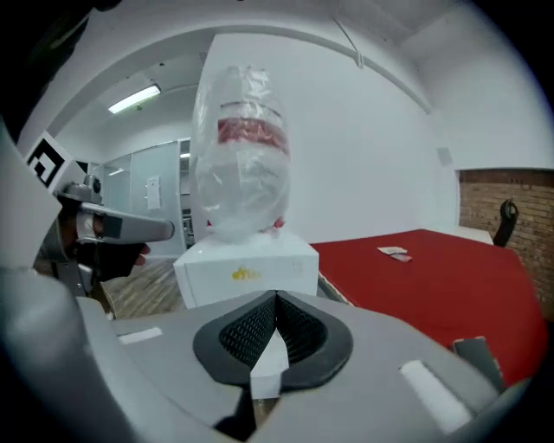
Prompt: depth from camera for the point at (386, 279)
Response: around 24.9 centimetres

Prompt: depth from camera for the dispenser near (247, 269)
Response: around 23.2 centimetres

Prompt: depth from camera for the point at (387, 245)
Response: around 48.8 centimetres

